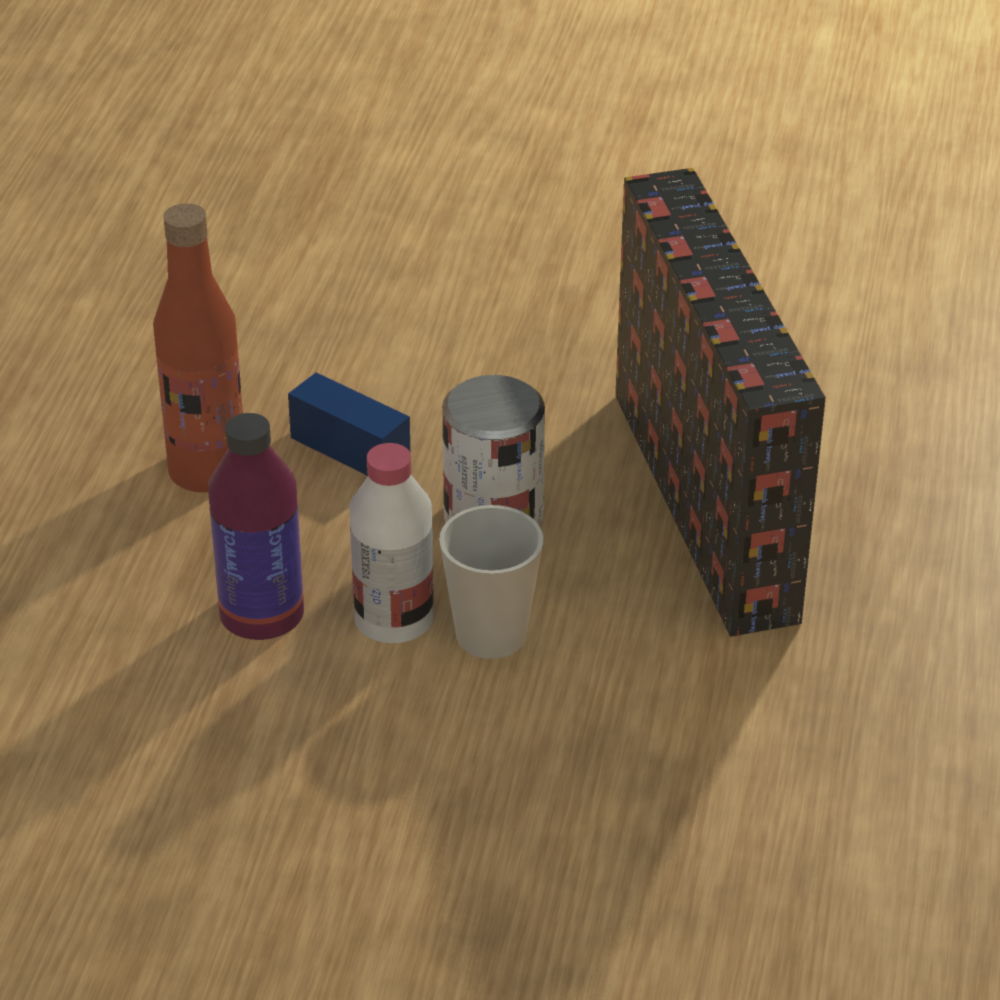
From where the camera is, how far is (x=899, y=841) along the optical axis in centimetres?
170.5

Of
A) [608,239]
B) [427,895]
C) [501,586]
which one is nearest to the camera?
[427,895]

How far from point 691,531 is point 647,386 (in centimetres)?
12.5

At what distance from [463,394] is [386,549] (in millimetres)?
155

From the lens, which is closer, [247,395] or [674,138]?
[247,395]

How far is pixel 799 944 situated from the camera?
5.375 ft

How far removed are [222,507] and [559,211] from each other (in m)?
0.598

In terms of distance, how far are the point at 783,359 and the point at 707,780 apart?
28.7cm

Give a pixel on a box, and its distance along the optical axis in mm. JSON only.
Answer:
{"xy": [717, 401], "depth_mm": 1787}

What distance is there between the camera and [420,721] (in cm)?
178.8

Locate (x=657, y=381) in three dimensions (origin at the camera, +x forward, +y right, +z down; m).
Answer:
(1.931, 0.116, -0.088)

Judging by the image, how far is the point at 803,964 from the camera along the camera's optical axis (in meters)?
1.626

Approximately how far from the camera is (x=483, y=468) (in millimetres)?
1872

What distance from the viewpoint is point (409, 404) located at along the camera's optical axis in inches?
80.92

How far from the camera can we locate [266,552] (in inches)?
70.78

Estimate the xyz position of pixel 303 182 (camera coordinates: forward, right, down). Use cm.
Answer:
(229.6, -17.3, -27.9)

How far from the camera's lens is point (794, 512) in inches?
70.46

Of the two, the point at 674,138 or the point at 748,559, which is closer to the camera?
the point at 748,559
